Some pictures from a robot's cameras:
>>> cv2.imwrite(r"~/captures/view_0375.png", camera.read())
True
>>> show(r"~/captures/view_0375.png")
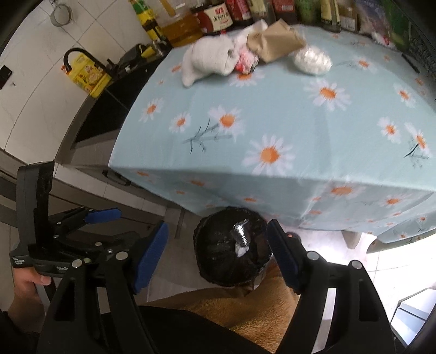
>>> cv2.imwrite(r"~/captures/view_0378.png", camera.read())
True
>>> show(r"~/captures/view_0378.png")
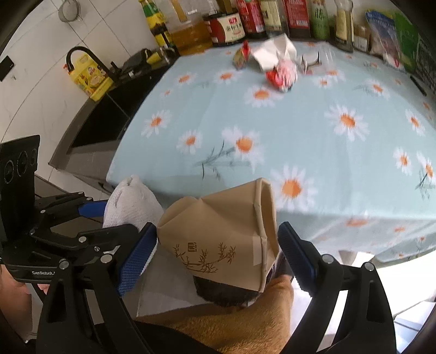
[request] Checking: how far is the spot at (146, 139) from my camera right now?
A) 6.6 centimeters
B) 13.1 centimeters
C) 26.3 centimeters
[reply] C) 26.3 centimeters
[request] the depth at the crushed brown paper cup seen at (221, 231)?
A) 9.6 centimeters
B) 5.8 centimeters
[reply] A) 9.6 centimeters
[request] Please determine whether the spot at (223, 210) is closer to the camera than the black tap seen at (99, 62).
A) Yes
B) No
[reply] A) Yes
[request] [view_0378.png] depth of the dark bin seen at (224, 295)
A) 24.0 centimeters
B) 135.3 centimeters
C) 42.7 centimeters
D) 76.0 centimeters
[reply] C) 42.7 centimeters
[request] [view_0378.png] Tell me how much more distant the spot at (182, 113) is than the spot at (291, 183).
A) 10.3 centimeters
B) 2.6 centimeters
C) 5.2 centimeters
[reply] A) 10.3 centimeters
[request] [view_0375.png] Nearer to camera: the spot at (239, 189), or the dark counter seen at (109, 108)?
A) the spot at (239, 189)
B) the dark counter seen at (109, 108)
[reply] A) the spot at (239, 189)
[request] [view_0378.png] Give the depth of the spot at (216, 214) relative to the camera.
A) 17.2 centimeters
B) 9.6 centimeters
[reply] B) 9.6 centimeters
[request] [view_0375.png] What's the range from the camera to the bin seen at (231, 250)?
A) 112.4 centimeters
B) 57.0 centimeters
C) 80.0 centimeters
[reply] B) 57.0 centimeters
